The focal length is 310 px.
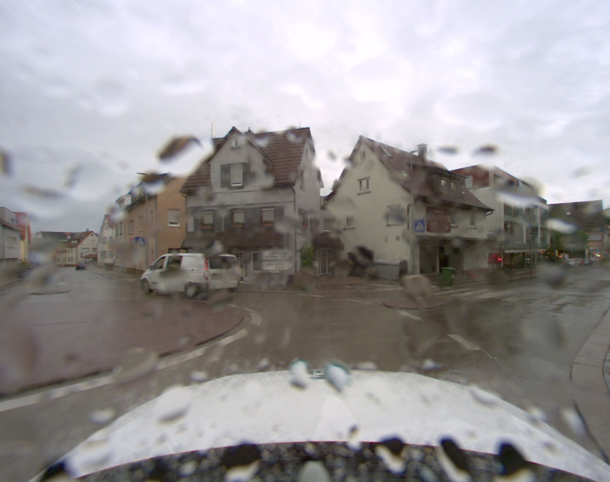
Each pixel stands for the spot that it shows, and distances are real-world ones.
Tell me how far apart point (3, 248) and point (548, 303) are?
5098 centimetres

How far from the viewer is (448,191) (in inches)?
940

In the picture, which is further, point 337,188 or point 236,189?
point 337,188

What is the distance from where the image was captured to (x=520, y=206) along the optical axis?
35926 mm

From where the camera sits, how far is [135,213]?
3197 cm

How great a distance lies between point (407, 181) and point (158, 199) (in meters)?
19.0

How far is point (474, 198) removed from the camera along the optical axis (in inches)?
1060

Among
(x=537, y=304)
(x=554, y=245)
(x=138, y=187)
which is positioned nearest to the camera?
(x=537, y=304)

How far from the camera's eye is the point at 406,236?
800 inches

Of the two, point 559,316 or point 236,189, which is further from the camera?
point 236,189

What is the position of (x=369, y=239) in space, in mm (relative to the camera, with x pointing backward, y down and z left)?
(-22861, -119, -4771)

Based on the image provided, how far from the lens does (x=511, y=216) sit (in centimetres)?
3250

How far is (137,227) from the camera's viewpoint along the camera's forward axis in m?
31.2

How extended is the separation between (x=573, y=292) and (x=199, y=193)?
20580mm

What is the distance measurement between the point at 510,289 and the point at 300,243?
11392 mm

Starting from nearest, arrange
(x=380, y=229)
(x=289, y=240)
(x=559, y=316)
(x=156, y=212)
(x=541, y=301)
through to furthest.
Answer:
(x=559, y=316) < (x=541, y=301) < (x=289, y=240) < (x=380, y=229) < (x=156, y=212)

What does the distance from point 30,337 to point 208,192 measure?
46.8ft

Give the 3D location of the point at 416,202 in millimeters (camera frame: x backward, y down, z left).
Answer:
(-20171, -2463, -7287)

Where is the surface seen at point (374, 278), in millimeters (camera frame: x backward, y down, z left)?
(-20908, 2494, -4691)

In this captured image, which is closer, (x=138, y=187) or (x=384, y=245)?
(x=384, y=245)

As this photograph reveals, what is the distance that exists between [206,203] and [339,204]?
1070 centimetres

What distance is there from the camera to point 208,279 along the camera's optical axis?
39.7 ft

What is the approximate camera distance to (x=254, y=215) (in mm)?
18489
